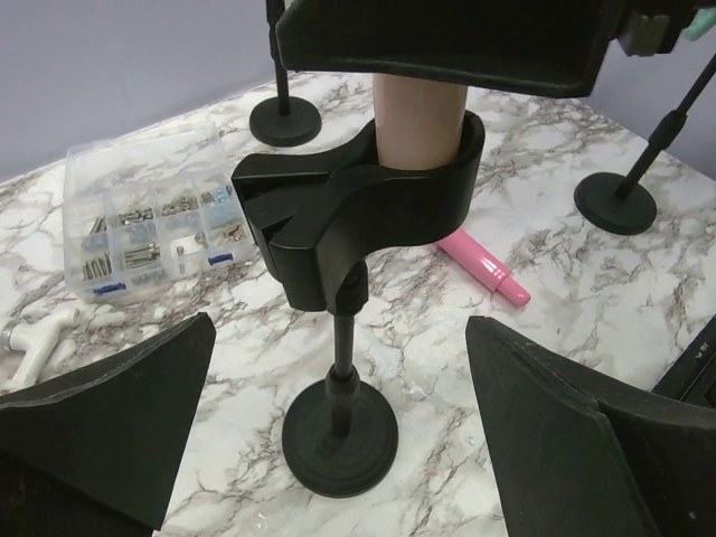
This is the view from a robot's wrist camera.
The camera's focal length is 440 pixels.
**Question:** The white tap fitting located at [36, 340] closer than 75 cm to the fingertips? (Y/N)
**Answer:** Y

